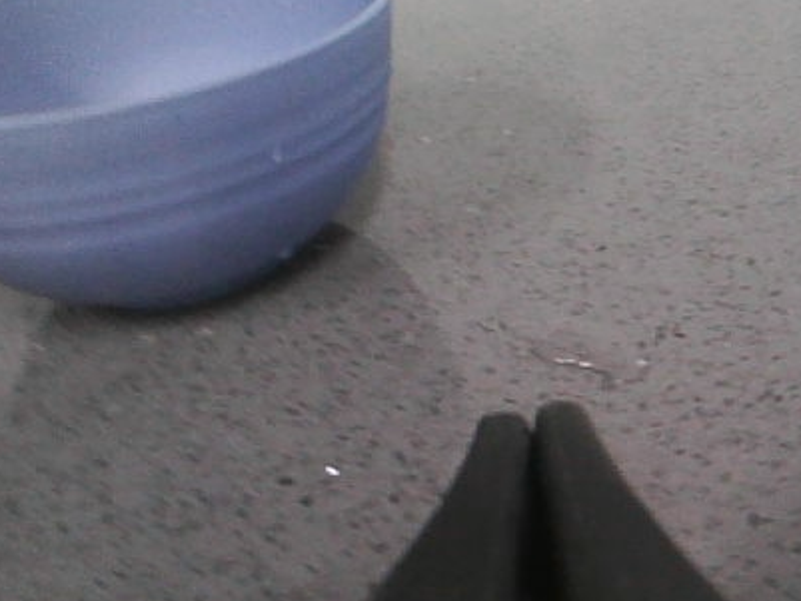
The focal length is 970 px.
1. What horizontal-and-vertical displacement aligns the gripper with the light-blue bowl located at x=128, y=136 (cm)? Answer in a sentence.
Lining up the fingers on the light-blue bowl means moving them 8.8 centimeters left and 1.2 centimeters up.
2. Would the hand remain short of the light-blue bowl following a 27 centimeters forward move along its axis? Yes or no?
No
